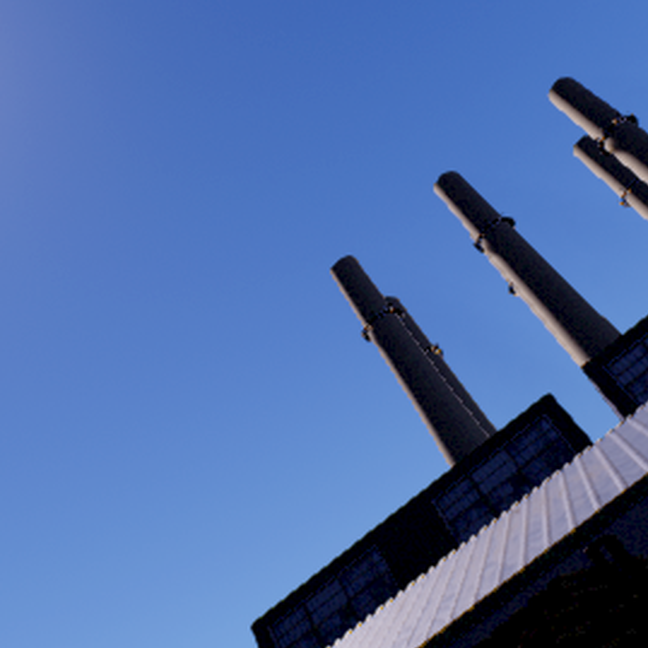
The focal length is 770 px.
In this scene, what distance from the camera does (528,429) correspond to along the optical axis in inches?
888

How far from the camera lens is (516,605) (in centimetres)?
1830

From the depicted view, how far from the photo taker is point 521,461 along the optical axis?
881 inches

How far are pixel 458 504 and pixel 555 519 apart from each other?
29.2ft

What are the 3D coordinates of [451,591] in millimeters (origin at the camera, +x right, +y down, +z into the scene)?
(2244, 4514, 15039)

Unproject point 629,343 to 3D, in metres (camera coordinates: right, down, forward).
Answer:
(8.31, 0.29, 21.82)

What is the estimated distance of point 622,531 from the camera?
17.8m

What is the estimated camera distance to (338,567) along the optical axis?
2373 cm

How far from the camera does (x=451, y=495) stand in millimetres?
23005

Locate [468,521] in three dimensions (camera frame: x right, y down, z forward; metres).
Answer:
(3.89, 5.03, 22.57)

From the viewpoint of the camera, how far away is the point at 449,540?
73.8 feet

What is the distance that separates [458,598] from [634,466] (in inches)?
142

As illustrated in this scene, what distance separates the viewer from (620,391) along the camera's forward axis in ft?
70.8

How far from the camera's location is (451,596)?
1464 centimetres
